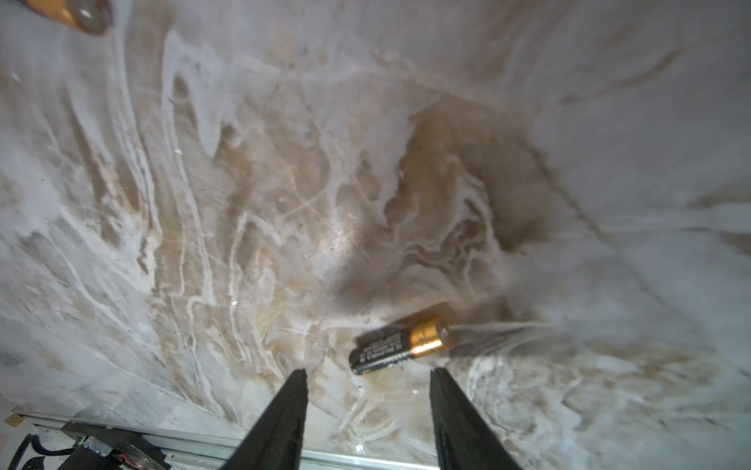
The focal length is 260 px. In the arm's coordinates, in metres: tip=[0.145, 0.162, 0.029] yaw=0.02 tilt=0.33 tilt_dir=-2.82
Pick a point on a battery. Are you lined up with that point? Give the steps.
Battery: at (421, 340)
Going straight down, the gripper lands at: (373, 361)
Gap right in the image ≈ 0.016 m
Gap up in the image ≈ 0.017 m
Image right, in the arm's axes = (cos(yaw), sin(yaw)) = (cos(0.02), sin(0.02)) = (1.000, 0.020)
Image up, in the arm's axes = (-sin(yaw), cos(yaw)) = (-0.020, 1.000)
Move = gap right · image right + gap up · image up = 0.016 · (1.000, 0.020) + 0.017 · (-0.020, 1.000) = (0.016, 0.017) m
New position = tip + move = (0.145, 0.162) + (0.016, 0.017) = (0.161, 0.179) m
Length of the move = √(0.016² + 0.017²) = 0.023 m
Lined up (within 0.02 m)? 0.023 ≥ 0.02, so no
